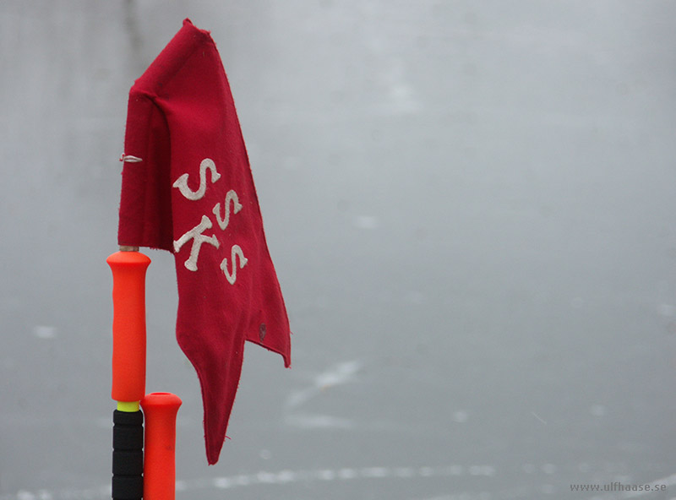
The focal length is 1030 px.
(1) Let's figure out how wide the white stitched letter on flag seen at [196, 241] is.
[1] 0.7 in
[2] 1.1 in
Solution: 2
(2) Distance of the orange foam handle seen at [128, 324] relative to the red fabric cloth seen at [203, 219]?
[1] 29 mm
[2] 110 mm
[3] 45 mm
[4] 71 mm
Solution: 2
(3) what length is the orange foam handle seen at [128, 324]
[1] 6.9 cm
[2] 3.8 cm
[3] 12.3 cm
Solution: 3
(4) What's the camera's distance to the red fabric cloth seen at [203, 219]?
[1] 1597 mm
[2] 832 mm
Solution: 2
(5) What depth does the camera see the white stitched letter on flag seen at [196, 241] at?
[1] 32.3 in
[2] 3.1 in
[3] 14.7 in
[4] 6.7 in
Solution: 1
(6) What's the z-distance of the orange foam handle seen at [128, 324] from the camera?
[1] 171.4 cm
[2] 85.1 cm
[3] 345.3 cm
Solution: 2
